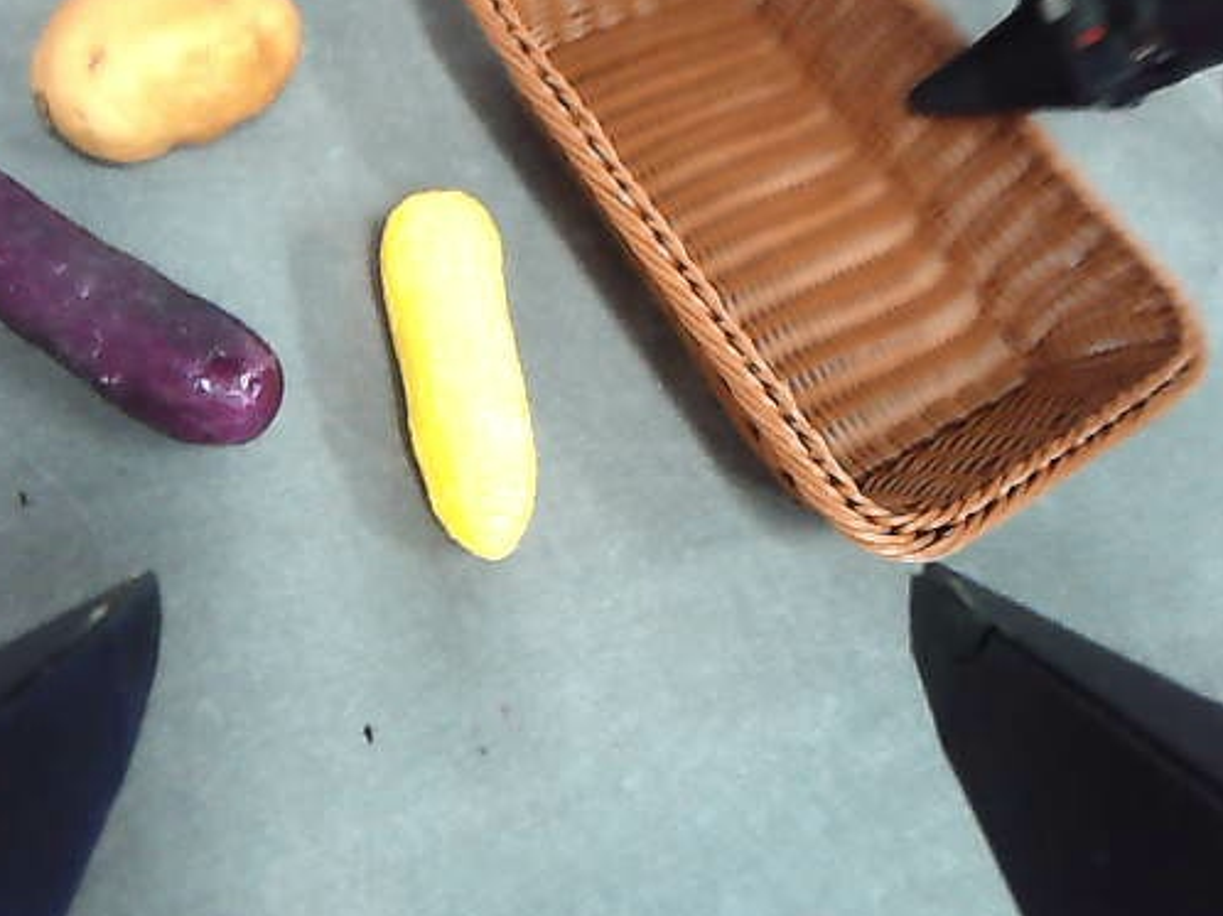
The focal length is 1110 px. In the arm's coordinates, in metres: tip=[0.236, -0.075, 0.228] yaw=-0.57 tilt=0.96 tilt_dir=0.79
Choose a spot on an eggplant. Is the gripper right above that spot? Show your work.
Eggplant: at (67, 281)
Spot straight below the gripper: (315, 890)
Offset right in the picture ≈ -0.095 m
Offset up in the picture ≈ 0.158 m
Picture right, in the arm's axes = (cos(yaw), sin(yaw)) = (cos(-0.57), sin(-0.57)) = (0.842, -0.540)
Picture up, in the arm's axes = (-sin(yaw), cos(yaw)) = (0.540, 0.842)
Move = offset right * picture right + offset up * picture up = -0.095 * (0.842, -0.540) + 0.158 * (0.540, 0.842) = (0.005, 0.184) m
Goal = tip + move = (0.236, -0.075) + (0.005, 0.184) = (0.241, 0.109) m
Distance to move = sqrt(0.005^2 + 0.184^2) = 0.184 m
Lined up (within 0.02 m)? 0.184 >= 0.02, so no
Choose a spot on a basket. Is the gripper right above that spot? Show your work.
Basket: at (792, 207)
Spot straight below the gripper: (315, 890)
Offset right in the picture ≈ 0.176 m
Offset up in the picture ≈ 0.276 m
Picture right, in the arm's axes = (cos(yaw), sin(yaw)) = (cos(-0.57), sin(-0.57)) = (0.842, -0.540)
Picture up, in the arm's axes = (-sin(yaw), cos(yaw)) = (0.540, 0.842)
Move = offset right * picture right + offset up * picture up = 0.176 * (0.842, -0.540) + 0.276 * (0.540, 0.842) = (0.297, 0.137) m
Goal = tip + move = (0.236, -0.075) + (0.297, 0.137) = (0.533, 0.062) m
Distance to move = sqrt(0.297^2 + 0.137^2) = 0.327 m
Lined up (within 0.02 m)? 0.327 >= 0.02, so no
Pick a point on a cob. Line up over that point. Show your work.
Cob: at (460, 372)
Spot straight below the gripper: (315, 890)
Offset right in the picture ≈ 0.027 m
Offset up in the picture ≈ 0.148 m
Picture right, in the arm's axes = (cos(yaw), sin(yaw)) = (cos(-0.57), sin(-0.57)) = (0.842, -0.540)
Picture up, in the arm's axes = (-sin(yaw), cos(yaw)) = (0.540, 0.842)
Move = offset right * picture right + offset up * picture up = 0.027 * (0.842, -0.540) + 0.148 * (0.540, 0.842) = (0.103, 0.110) m
Goal = tip + move = (0.236, -0.075) + (0.103, 0.110) = (0.339, 0.035) m
Distance to move = sqrt(0.103^2 + 0.110^2) = 0.151 m
Lined up already (within 0.02 m)? 0.151 >= 0.02, so no
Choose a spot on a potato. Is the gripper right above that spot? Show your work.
Potato: at (165, 57)
Spot straight below the gripper: (315, 890)
Offset right in the picture ≈ -0.081 m
Offset up in the picture ≈ 0.239 m
Picture right, in the arm's axes = (cos(yaw), sin(yaw)) = (cos(-0.57), sin(-0.57)) = (0.842, -0.540)
Picture up, in the arm's axes = (-sin(yaw), cos(yaw)) = (0.540, 0.842)
Move = offset right * picture right + offset up * picture up = -0.081 * (0.842, -0.540) + 0.239 * (0.540, 0.842) = (0.061, 0.245) m
Goal = tip + move = (0.236, -0.075) + (0.061, 0.245) = (0.297, 0.170) m
Distance to move = sqrt(0.061^2 + 0.245^2) = 0.252 m
Lined up (within 0.02 m)? 0.252 >= 0.02, so no
